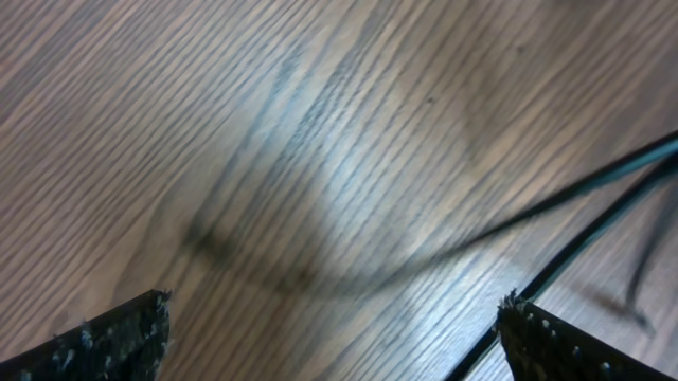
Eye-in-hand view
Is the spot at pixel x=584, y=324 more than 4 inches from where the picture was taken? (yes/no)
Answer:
Yes.
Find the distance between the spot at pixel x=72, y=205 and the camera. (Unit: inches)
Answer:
~7.0 inches.
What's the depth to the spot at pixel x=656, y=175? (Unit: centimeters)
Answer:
~22.2 centimeters.
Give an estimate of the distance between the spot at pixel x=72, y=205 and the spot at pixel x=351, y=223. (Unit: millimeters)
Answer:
~149 millimeters.
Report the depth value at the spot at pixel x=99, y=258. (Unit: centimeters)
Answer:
~18.2 centimeters.
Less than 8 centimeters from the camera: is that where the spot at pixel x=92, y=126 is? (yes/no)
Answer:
No.
